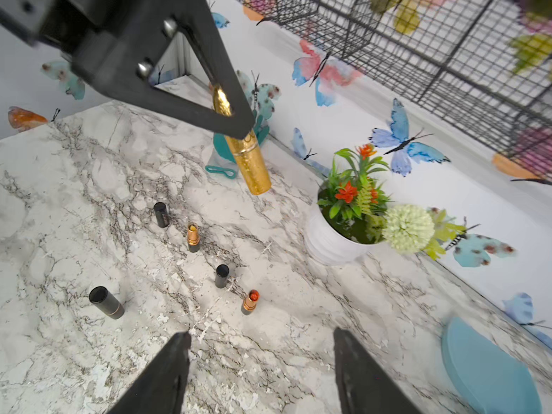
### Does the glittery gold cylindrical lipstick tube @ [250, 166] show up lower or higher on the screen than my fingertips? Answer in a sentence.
The glittery gold cylindrical lipstick tube @ [250, 166] is higher in the image.

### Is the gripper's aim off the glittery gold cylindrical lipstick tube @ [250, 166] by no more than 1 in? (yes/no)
no

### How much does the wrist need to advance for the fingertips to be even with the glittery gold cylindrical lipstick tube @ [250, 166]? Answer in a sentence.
The gripper's remaining advance to be level with the glittery gold cylindrical lipstick tube @ [250, 166] is 0.092 m.

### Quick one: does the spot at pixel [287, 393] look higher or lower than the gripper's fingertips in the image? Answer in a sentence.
In the image, the spot at pixel [287, 393] appears lower than the gripper's fingertips.

